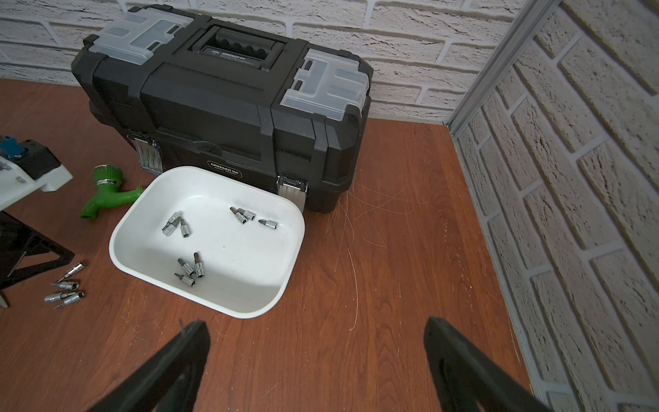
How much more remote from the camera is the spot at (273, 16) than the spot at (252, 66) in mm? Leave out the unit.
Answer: 113
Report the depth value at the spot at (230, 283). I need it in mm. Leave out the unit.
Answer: 345
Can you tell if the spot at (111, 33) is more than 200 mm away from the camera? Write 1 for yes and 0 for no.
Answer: 1
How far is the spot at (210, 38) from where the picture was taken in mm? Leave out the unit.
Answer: 353
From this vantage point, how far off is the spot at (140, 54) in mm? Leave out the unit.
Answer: 315
